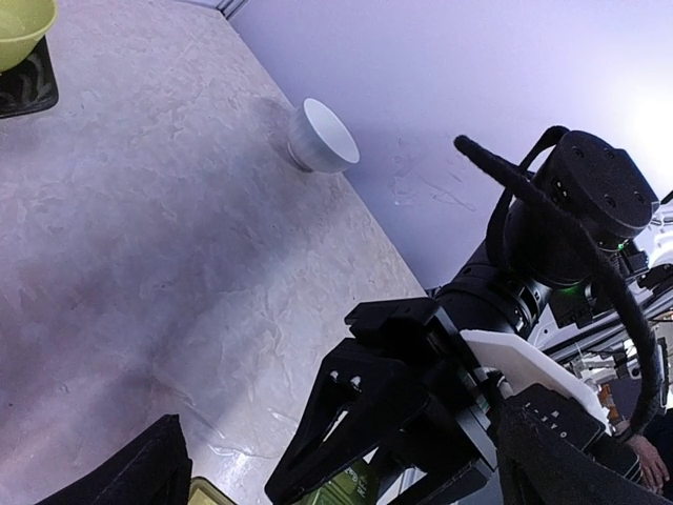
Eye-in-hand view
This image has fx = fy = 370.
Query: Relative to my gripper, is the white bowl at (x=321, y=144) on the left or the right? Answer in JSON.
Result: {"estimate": "left"}
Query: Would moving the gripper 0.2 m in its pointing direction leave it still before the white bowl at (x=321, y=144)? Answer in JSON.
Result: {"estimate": true}
